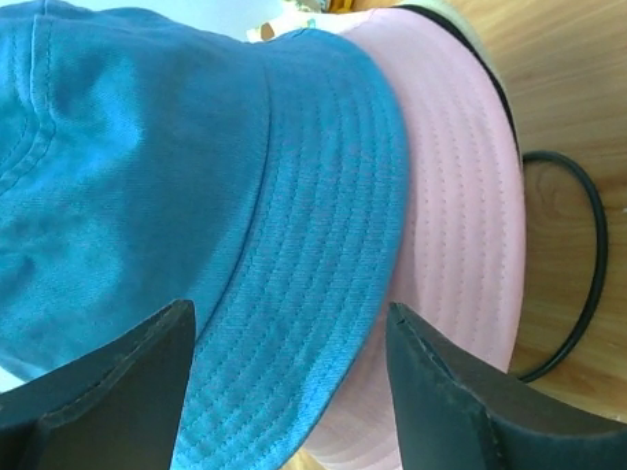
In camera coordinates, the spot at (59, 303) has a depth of 177 millimeters.
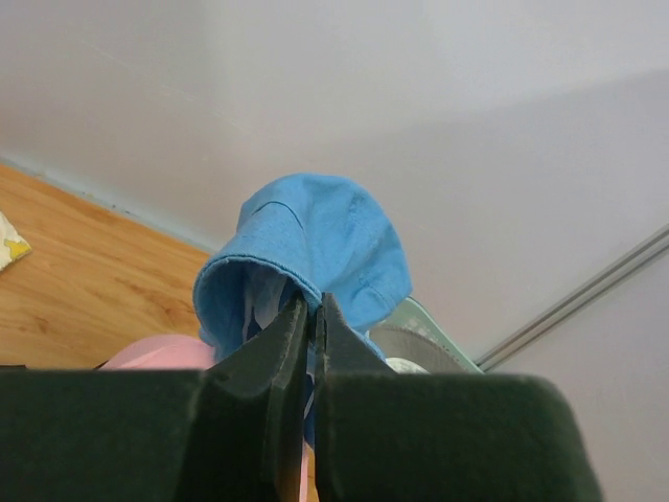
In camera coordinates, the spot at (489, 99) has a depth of 604 millimeters.
